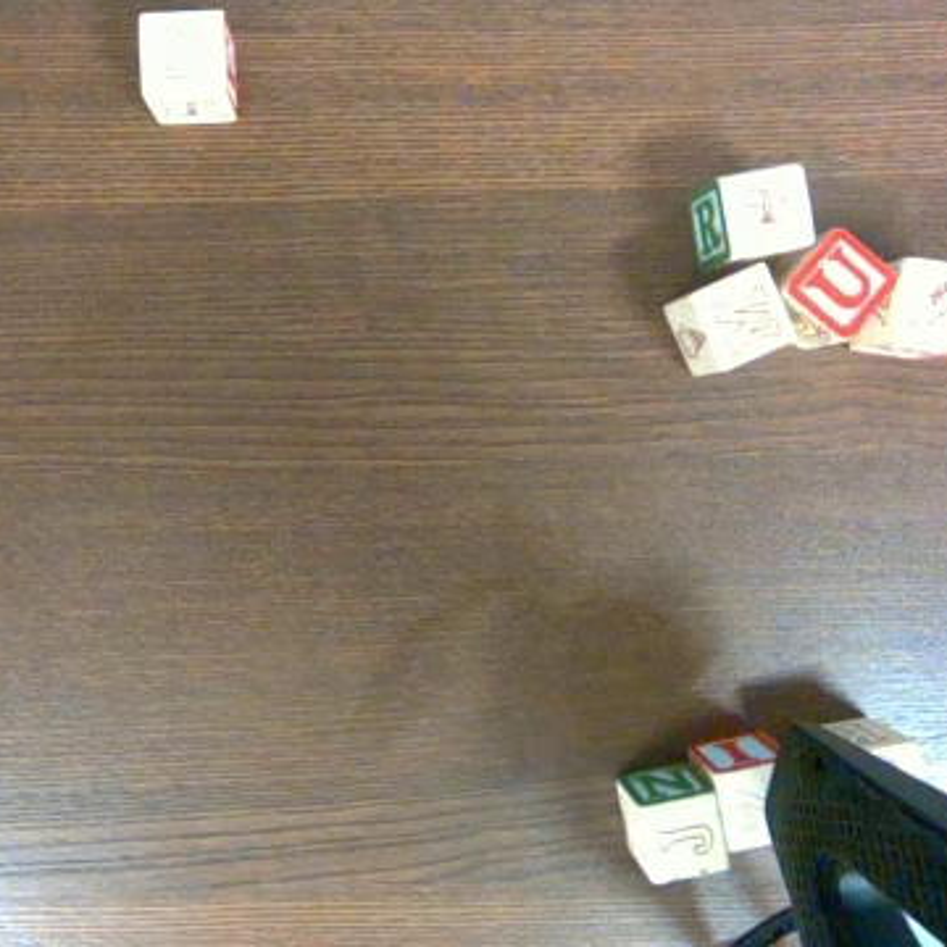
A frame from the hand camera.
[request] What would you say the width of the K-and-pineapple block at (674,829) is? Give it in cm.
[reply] 3.3 cm
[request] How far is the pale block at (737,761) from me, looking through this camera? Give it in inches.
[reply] 12.7 in
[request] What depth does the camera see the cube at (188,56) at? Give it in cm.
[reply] 30.2 cm
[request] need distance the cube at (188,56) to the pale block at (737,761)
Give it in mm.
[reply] 329 mm
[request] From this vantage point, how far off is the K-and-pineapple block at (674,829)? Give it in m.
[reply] 0.311 m
